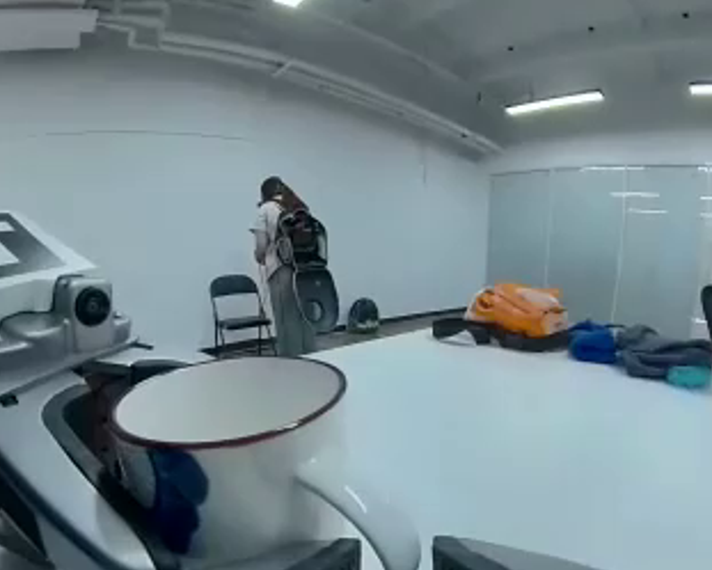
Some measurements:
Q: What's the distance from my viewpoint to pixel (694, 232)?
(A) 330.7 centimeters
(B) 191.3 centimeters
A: (A) 330.7 centimeters
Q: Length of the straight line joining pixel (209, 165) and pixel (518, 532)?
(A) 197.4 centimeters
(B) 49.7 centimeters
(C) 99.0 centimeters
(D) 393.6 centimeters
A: (D) 393.6 centimeters
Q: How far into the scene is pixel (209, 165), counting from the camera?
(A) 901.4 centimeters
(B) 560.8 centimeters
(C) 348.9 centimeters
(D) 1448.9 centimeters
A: (C) 348.9 centimeters
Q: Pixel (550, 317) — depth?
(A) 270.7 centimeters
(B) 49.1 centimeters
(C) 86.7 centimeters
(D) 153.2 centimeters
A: (B) 49.1 centimeters
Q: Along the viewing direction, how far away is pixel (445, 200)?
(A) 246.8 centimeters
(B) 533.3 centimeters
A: (B) 533.3 centimeters
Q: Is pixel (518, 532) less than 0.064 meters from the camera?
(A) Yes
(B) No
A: (B) No
